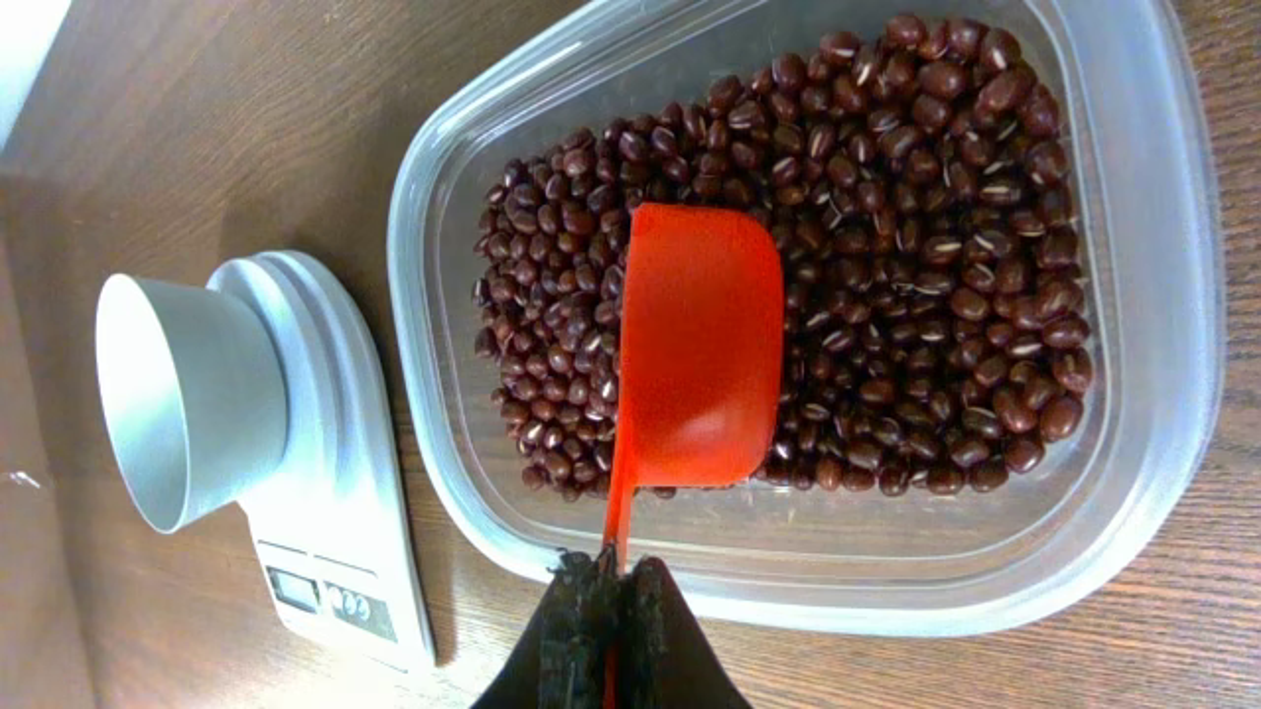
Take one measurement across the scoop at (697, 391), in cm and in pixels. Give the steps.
Actual size ≈ 2.8 cm
Edges: (621, 385), (776, 398)
Apparent size = √((776 - 621)² + (398 - 385)²) = 156 px
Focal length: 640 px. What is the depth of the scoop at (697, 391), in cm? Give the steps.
Distance from the camera = focal length · actual size / apparent size = 640 · 2.8 / 156 = 11.5 cm
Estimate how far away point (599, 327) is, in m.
0.16
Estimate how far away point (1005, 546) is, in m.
0.09
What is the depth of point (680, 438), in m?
0.11
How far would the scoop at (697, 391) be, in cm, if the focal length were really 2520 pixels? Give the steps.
Distance from the camera = focal length · actual size / apparent size = 2520 · 2.8 / 156 = 45.2 cm
